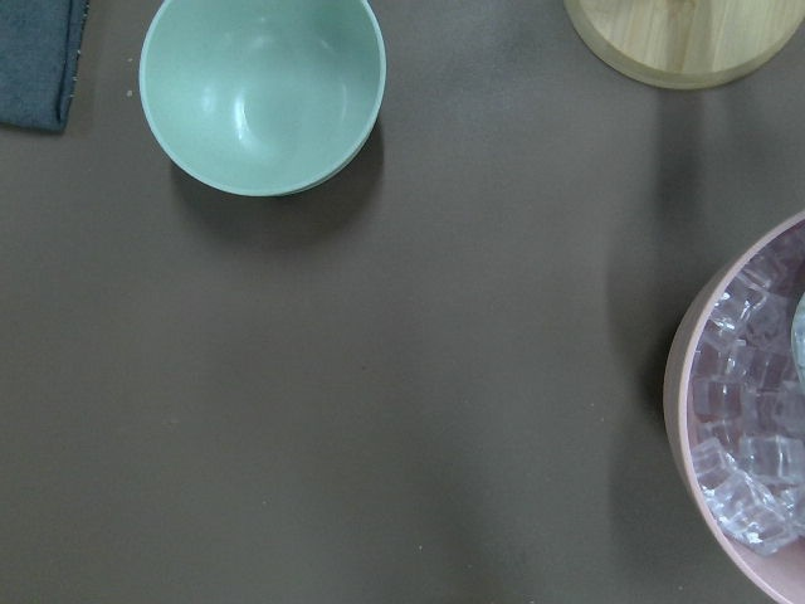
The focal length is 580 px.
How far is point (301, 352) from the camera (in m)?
0.363
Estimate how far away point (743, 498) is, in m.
0.283
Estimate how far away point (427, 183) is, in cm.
36.1
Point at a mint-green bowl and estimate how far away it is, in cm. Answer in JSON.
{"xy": [260, 91], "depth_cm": 36.2}
